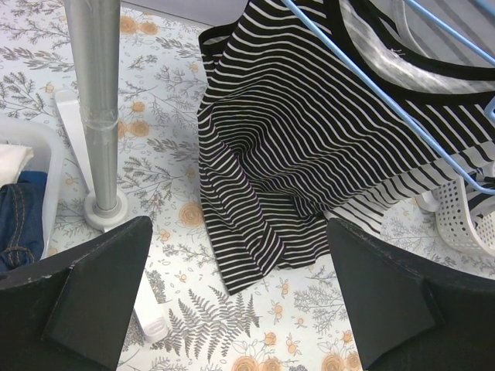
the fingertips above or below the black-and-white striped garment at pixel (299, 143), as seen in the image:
Below
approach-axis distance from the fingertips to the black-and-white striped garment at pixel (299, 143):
19.7 cm
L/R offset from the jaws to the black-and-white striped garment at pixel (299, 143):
Right 7.1 cm
